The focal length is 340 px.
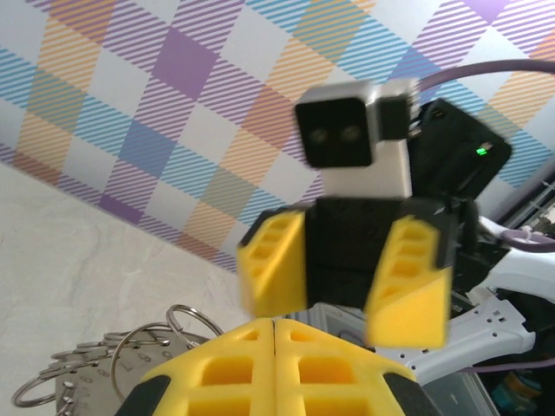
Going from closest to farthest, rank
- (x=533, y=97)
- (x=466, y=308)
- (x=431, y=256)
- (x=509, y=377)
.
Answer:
1. (x=431, y=256)
2. (x=466, y=308)
3. (x=533, y=97)
4. (x=509, y=377)

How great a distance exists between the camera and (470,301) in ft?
1.44

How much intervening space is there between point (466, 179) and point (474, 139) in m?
0.03

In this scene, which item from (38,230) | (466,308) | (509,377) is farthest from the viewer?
(509,377)

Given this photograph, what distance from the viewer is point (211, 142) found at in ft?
2.09

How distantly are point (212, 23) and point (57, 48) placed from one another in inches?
10.47

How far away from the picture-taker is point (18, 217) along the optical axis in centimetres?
51.7

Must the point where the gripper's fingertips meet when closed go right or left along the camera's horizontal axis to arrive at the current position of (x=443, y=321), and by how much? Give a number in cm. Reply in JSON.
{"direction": "right", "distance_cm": 6.4}

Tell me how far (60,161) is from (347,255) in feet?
2.17

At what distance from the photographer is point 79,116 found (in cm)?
62.0

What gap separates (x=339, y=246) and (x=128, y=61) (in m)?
0.54

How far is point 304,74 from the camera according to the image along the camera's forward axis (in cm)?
57.8

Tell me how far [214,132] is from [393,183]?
0.49 metres

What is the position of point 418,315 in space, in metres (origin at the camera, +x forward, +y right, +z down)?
(0.124, 0.053, 0.039)

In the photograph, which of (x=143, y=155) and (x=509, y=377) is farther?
(x=509, y=377)

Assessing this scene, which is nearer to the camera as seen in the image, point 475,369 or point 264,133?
point 475,369

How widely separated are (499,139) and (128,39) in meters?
0.56

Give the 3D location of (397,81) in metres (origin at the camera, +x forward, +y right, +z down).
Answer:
(0.173, 0.064, -0.065)

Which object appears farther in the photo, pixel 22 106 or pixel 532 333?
pixel 22 106

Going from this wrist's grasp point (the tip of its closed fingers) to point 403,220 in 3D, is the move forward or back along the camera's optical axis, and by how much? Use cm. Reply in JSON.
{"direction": "forward", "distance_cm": 7.2}

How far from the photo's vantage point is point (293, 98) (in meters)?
0.60

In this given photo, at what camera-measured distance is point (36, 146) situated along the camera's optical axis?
0.65m

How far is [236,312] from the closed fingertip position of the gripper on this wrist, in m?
0.54

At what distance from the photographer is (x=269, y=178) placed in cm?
66.9

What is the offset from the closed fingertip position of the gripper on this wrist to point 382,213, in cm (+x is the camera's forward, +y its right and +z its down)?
(9.5, 6.0, -3.3)

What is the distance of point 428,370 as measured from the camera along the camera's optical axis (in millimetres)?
413

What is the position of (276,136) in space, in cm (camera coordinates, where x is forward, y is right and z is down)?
(63.0, 0.7, -13.4)
